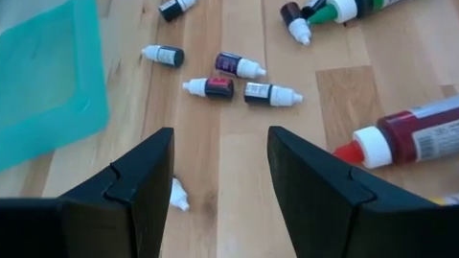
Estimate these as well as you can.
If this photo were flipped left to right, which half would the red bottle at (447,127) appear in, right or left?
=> left
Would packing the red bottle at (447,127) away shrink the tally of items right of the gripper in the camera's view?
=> yes
